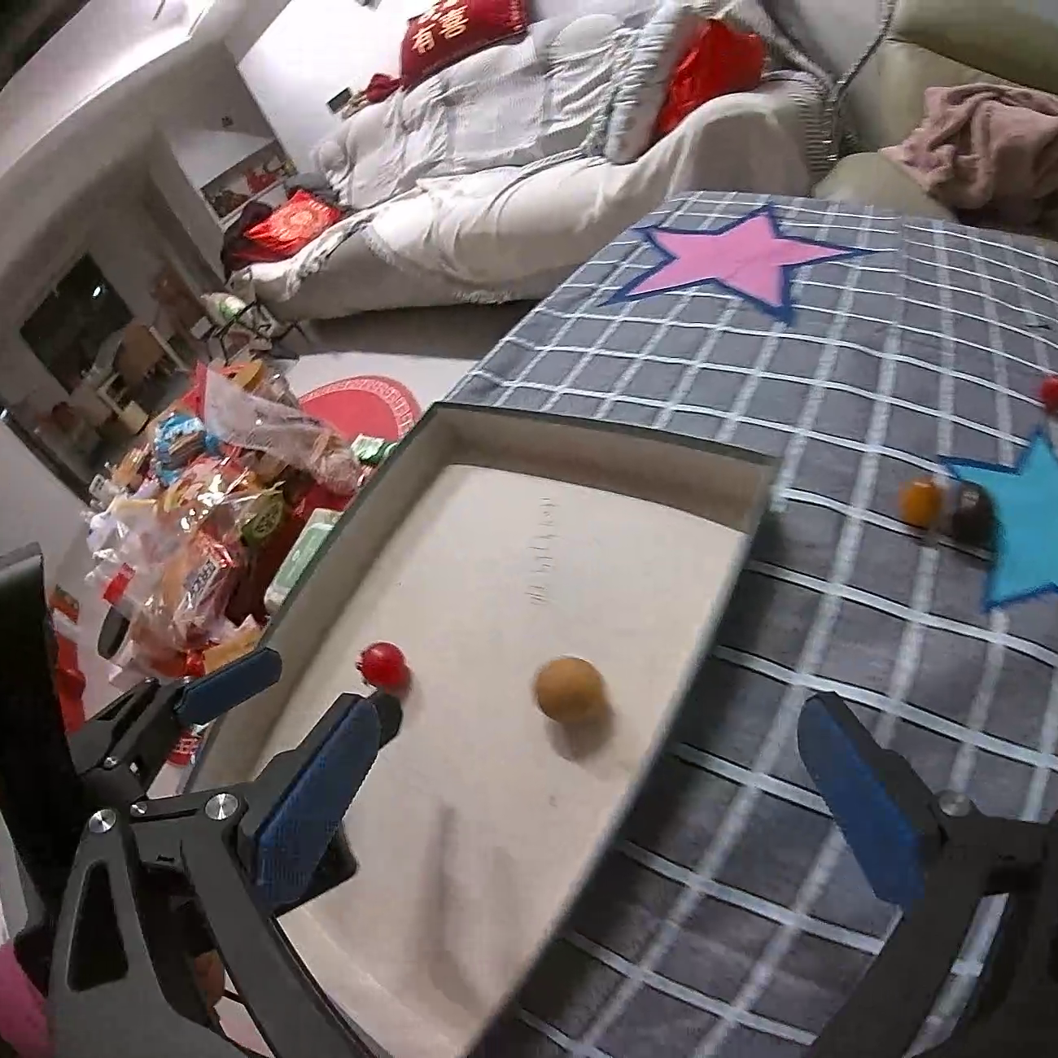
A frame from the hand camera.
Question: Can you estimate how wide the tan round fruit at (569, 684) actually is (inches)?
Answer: 1.0 in

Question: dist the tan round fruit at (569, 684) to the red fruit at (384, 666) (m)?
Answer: 0.092 m

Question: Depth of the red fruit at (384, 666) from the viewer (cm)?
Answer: 21.2 cm

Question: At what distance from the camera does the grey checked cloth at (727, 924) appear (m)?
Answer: 0.137 m

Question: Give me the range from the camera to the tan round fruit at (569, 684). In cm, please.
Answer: 18.0 cm

